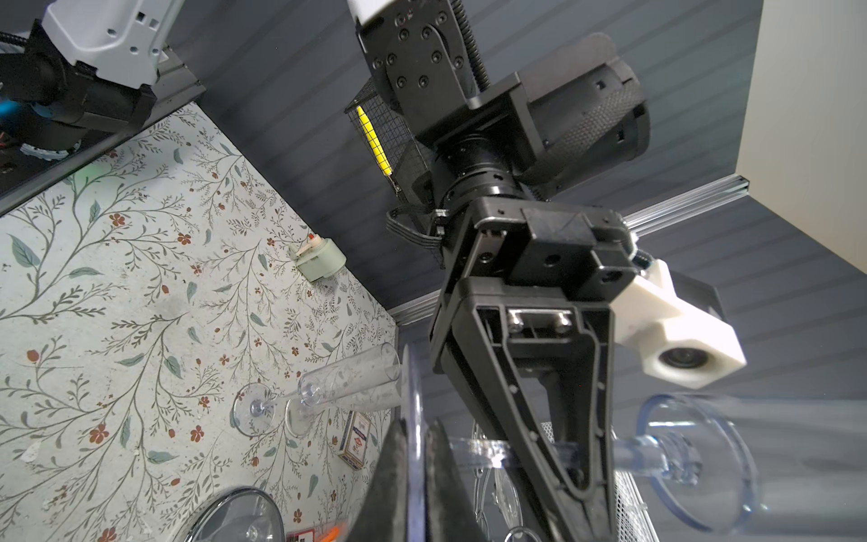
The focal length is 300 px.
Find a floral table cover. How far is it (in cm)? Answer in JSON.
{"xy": [160, 306], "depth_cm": 39.5}
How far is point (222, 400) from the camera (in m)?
0.422
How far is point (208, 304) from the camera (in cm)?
45.1
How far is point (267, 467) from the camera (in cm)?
44.6
